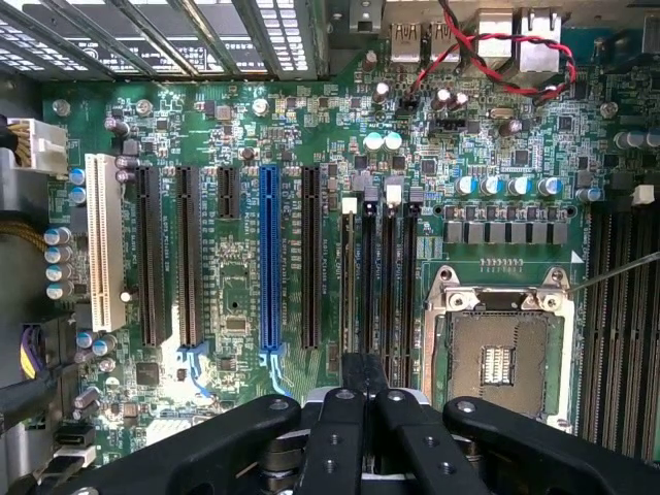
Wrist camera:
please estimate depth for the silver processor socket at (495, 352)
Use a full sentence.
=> The silver processor socket at (495, 352) lies at roughly 208mm from the camera.
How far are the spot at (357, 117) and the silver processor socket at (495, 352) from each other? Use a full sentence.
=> The Euclidean distance from the spot at (357, 117) to the silver processor socket at (495, 352) measures 139mm.
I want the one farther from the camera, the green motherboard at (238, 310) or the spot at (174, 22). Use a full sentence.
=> Of the green motherboard at (238, 310) and the spot at (174, 22), the more remote from the camera is the green motherboard at (238, 310).
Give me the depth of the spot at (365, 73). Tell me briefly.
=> The spot at (365, 73) is at a depth of 200mm.
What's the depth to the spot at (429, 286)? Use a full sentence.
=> The distance from the camera to the spot at (429, 286) is 208mm.
